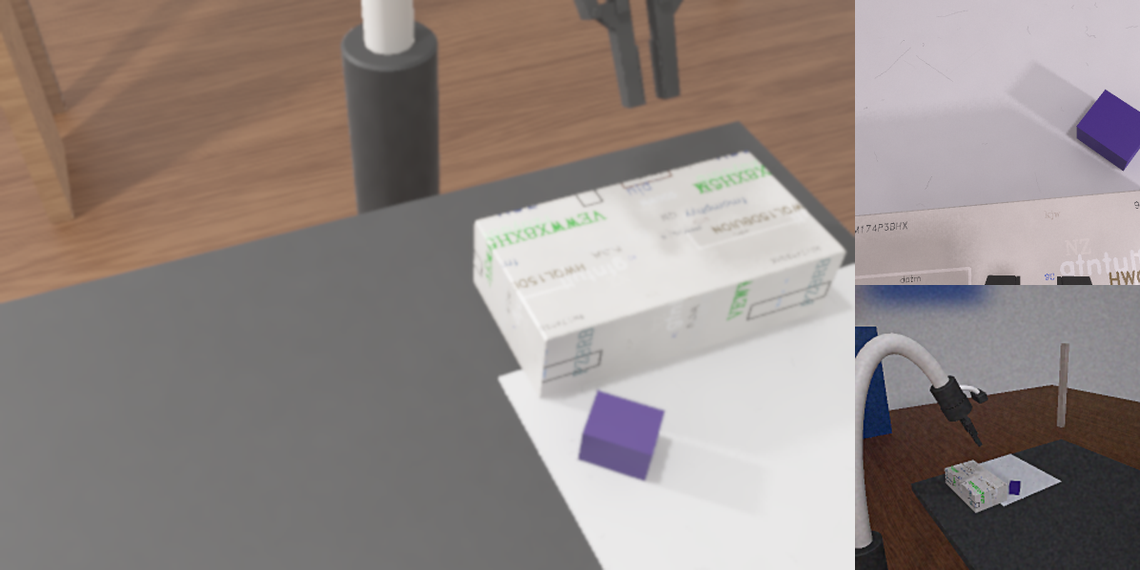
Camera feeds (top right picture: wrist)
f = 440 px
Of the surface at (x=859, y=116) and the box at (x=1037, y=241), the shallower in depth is the box at (x=1037, y=241).
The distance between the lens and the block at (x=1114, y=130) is 11.5 in.
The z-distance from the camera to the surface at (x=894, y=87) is 14.3 in.
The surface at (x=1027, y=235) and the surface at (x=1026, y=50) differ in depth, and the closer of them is the surface at (x=1027, y=235).
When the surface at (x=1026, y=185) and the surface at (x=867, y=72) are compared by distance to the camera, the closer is the surface at (x=1026, y=185).
